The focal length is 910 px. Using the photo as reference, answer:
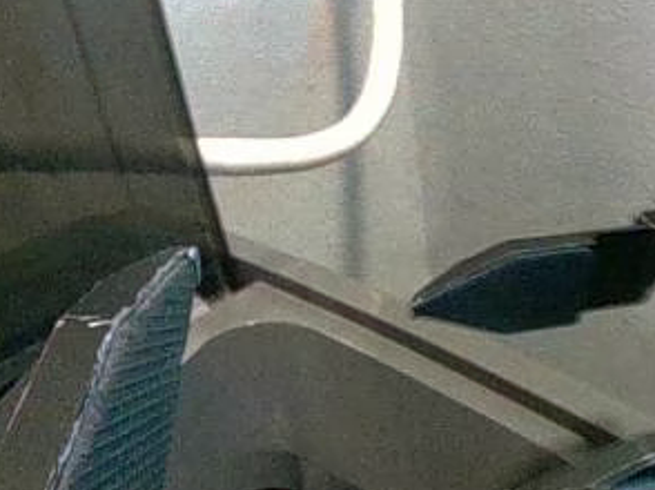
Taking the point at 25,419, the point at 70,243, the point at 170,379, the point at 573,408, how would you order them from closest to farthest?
the point at 25,419, the point at 170,379, the point at 573,408, the point at 70,243

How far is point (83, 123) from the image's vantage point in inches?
13.82

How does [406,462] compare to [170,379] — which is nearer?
[170,379]

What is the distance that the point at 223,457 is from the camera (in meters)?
0.397

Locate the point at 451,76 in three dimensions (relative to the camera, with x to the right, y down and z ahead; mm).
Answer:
(99, -139, 713)

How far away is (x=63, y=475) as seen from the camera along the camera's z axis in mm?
72

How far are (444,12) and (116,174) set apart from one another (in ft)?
1.321

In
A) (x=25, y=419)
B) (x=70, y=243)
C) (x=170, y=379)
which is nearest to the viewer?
(x=25, y=419)

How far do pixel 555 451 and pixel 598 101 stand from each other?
1.292 ft

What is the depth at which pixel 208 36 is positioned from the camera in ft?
1.927

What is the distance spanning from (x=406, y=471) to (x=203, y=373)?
3.64 inches

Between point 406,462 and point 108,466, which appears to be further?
point 406,462

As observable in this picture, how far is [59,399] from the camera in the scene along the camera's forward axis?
79mm

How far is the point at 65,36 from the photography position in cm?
33.6

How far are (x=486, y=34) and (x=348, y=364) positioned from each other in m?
0.394

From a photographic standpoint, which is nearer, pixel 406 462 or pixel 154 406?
pixel 154 406

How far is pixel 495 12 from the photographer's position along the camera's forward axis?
2.189 feet

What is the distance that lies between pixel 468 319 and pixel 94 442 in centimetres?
17.5

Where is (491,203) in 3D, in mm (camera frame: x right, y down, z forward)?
(135, -37, 738)

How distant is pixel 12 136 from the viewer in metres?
0.333

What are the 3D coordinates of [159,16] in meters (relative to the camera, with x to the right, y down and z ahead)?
(-0.070, -0.096, 0.363)

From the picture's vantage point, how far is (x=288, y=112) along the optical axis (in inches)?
25.87

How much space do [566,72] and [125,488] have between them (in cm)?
61.9
